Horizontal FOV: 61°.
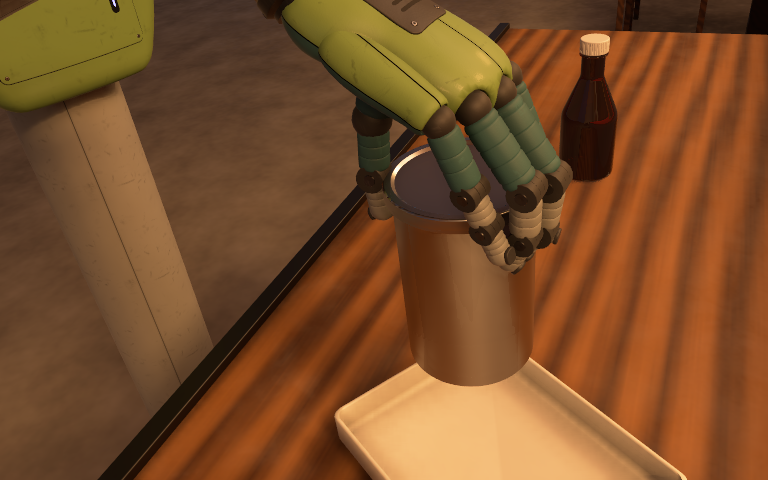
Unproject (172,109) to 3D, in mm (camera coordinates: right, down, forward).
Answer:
(-1155, -712, 3536)

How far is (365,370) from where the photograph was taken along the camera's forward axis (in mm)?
617

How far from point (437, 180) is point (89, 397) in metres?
1.750

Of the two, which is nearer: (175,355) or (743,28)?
(175,355)

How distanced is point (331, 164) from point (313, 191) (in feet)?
0.743

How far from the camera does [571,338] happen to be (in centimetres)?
62.2

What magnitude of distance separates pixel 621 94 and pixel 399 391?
71.8 centimetres

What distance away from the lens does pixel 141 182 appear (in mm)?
950

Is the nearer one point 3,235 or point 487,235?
point 487,235

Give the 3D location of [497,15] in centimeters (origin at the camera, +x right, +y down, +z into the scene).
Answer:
(75.0, -148.4, 428.3)

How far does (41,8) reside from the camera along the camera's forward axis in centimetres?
73.0

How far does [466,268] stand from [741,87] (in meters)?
0.902

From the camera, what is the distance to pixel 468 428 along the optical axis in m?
0.544

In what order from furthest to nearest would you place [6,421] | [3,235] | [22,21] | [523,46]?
[3,235], [6,421], [523,46], [22,21]

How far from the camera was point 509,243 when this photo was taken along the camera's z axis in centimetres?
31.2

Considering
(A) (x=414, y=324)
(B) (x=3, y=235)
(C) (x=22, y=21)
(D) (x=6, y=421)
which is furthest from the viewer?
(B) (x=3, y=235)

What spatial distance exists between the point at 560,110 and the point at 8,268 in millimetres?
2186

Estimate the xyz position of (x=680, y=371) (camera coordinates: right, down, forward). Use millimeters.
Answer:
(263, 117, 574)

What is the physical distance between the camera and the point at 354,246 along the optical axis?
0.788 m

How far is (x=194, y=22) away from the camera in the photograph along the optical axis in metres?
4.969

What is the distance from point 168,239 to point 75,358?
1.157 m

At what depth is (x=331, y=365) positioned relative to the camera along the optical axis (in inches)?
24.70

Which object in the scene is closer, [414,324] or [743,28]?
[414,324]
